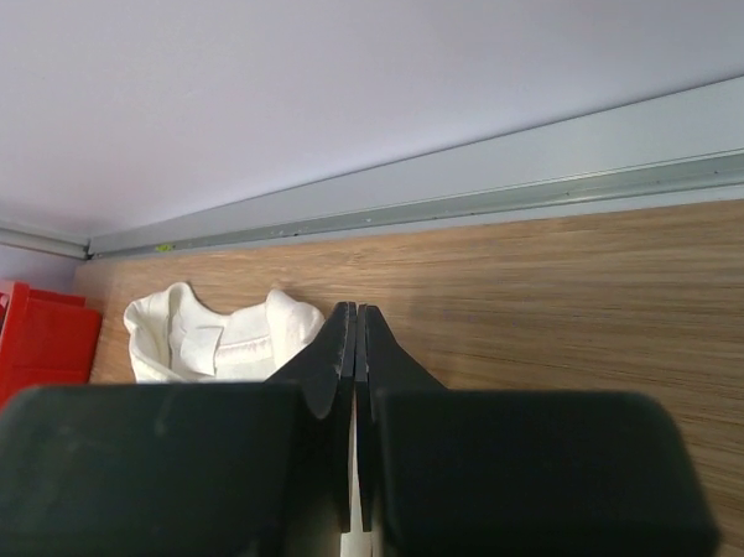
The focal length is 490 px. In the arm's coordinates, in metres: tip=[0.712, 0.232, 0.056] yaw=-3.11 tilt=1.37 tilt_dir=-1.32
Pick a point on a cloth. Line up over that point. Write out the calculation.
Cloth: pixel (181, 341)
Going straight down, the gripper lands at: (415, 333)
Offset right in the picture ≈ -0.182 m
Offset up in the picture ≈ 0.026 m
Picture right, in the arm's axes = (cos(yaw), sin(yaw)) = (cos(-3.11), sin(-3.11)) = (-1.000, -0.032)
Picture up, in the arm's axes = (-sin(yaw), cos(yaw)) = (0.032, -1.000)
Move = offset right × picture right + offset up × picture up = -0.182 × (-1.000, -0.032) + 0.026 × (0.032, -1.000) = (0.183, -0.020) m
New position = tip + move = (0.712, 0.232) + (0.183, -0.020) = (0.895, 0.212) m
Distance to move = √(0.183² + (-0.020)²) = 0.184 m
Lined up already (within 0.02 m)? 0.184 ≥ 0.02, so no
